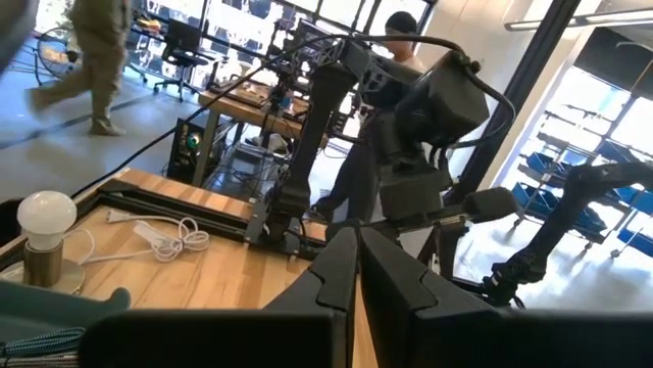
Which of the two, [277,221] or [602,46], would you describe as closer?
[277,221]

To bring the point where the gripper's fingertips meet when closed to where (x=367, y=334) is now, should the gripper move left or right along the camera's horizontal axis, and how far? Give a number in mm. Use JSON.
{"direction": "right", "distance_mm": 62}

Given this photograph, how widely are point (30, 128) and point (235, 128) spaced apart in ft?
4.92

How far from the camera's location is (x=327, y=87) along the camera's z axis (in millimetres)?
605

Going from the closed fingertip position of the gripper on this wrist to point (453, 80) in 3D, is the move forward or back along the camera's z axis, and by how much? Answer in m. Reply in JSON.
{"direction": "forward", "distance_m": 0.198}

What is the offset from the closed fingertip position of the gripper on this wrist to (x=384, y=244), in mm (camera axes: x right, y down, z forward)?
(5, -3, -20)

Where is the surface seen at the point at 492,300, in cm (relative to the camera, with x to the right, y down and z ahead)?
(41.8, 28.8, 83.8)

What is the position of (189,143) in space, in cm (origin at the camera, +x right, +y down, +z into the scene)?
(-97.5, -30.4, 230.4)

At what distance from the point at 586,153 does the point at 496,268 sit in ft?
15.11

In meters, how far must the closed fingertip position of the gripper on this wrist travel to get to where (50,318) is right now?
0.49

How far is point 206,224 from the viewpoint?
0.71 meters

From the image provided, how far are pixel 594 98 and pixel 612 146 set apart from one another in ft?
2.23

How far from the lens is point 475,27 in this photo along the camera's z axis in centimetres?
382.9

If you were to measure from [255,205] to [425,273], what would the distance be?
79.7cm

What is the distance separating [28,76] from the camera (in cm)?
328.9

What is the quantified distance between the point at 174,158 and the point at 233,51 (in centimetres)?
203.0

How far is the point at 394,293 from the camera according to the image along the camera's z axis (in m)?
0.07

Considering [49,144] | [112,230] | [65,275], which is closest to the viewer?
[65,275]

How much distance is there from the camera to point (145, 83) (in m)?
4.20

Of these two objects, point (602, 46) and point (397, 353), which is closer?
point (397, 353)

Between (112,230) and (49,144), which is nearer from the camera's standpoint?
(112,230)

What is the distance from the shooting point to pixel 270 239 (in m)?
0.73

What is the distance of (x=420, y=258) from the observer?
2.591 ft

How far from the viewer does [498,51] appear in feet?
12.76

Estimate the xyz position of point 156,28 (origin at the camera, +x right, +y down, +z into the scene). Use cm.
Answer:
(-187.0, -172.5, 355.8)

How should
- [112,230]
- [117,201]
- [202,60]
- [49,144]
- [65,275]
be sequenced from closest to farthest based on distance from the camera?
[65,275] < [112,230] < [117,201] < [49,144] < [202,60]

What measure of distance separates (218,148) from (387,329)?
100.61 inches
